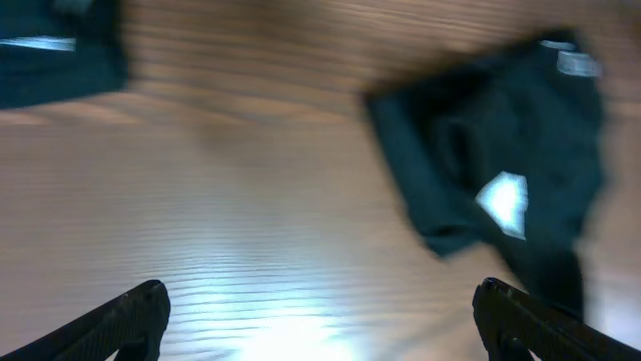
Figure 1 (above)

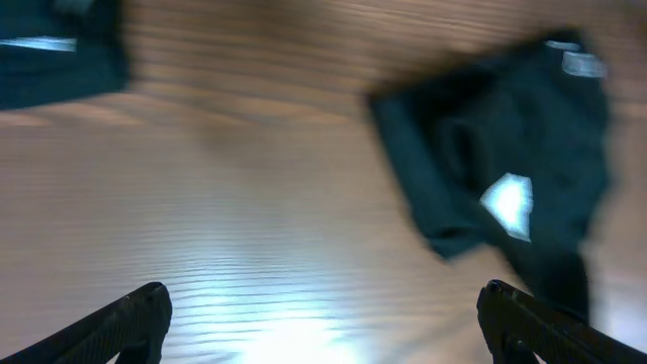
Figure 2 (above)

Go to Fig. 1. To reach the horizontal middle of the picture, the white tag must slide left.
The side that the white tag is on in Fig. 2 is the right.
